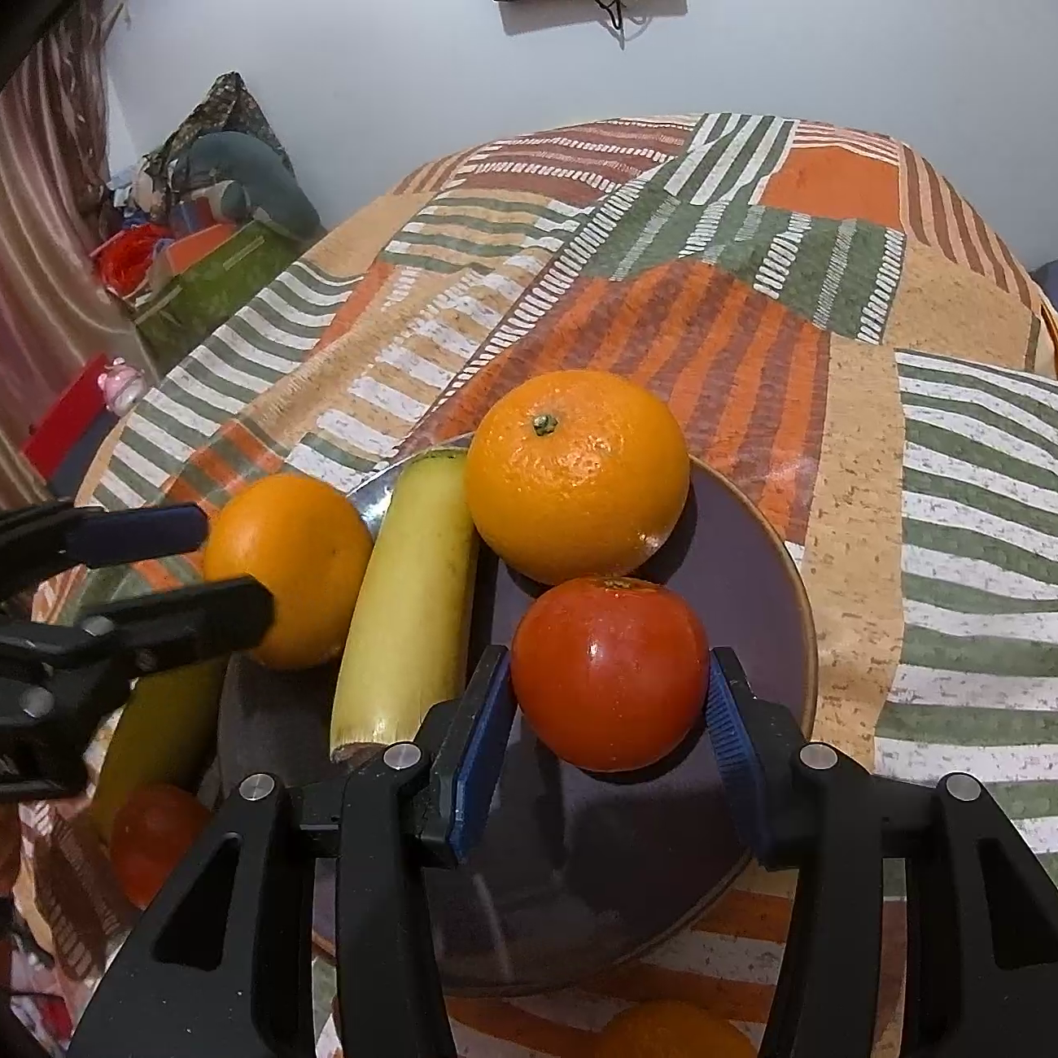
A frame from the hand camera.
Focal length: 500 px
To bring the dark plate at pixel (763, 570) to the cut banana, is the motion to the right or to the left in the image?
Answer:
left
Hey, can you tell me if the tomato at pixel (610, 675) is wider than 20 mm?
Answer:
yep
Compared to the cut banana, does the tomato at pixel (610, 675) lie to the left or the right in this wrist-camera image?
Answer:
right
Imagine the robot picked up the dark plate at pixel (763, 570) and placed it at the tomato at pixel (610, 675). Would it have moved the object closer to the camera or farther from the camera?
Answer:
closer
